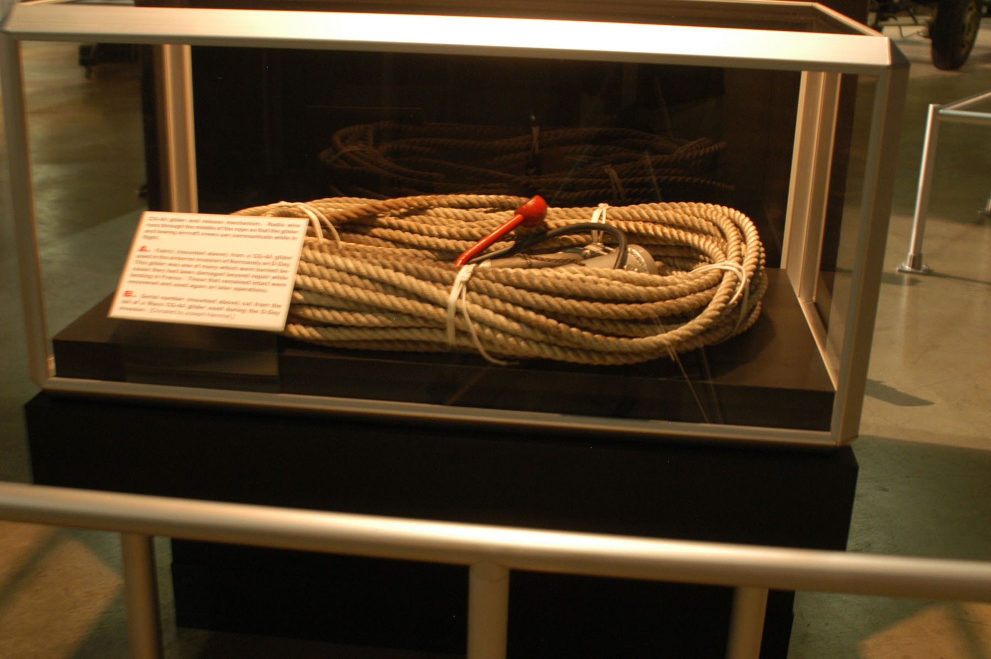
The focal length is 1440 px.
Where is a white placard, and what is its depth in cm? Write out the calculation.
Position in the image: (210, 270)
Endpoints: (121, 278), (297, 262)
Apparent span = √((297 - 121)² + (278 - 262)²) = 177 px
Actual span ≈ 27.9 cm
Depth = focal length · actual span / apparent span = 1440 · 27.9 / 177 = 227.0 cm
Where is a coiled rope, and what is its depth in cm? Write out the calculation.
Position in the image: (516, 302)
Endpoints: (298, 274), (766, 286)
Apparent span = √((766 - 298)² + (286 - 274)²) = 468 px
Actual span ≈ 74.0 cm
Depth = focal length · actual span / apparent span = 1440 · 74.0 / 468 = 227.7 cm
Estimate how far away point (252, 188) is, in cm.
258.5
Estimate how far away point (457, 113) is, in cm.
248.1
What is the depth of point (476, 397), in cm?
223.5
